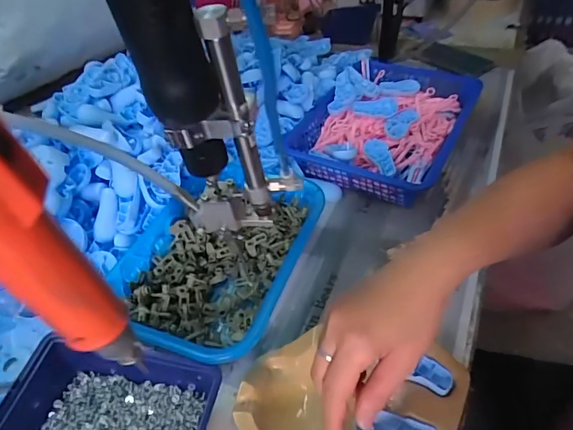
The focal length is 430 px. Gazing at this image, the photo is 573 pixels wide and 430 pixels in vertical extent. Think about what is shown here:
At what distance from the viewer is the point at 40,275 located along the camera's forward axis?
0.622 feet

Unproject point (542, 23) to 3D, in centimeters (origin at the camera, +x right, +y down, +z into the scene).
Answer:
(85.2, -63.9, 142.5)

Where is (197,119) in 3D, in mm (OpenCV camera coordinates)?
(-48, -51, 233)

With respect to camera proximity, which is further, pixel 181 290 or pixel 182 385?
pixel 181 290

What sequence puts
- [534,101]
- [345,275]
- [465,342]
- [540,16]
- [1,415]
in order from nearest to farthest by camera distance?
[1,415] < [465,342] < [345,275] < [534,101] < [540,16]

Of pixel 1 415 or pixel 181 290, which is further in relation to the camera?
pixel 181 290

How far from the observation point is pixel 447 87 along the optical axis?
71.3 centimetres

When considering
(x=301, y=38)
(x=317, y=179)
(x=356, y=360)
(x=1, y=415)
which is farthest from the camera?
(x=301, y=38)

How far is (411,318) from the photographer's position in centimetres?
30.6

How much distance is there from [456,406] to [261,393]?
0.538ft

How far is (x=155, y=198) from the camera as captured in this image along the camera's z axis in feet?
1.755

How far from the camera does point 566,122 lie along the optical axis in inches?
41.13

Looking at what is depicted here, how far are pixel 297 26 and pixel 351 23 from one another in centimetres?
12.9

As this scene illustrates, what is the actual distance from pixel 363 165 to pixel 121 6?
1.595 feet

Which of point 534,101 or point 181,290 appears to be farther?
point 534,101

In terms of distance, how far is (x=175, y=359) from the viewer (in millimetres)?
388

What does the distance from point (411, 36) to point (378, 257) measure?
0.649 m

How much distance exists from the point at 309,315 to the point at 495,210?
22.2cm

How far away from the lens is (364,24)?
39.07 inches

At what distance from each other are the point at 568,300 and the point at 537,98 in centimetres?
59.9

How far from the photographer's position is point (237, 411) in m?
0.362

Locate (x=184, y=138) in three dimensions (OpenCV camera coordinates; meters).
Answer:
(-0.055, -0.041, 0.233)

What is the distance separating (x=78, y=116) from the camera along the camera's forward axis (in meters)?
0.601
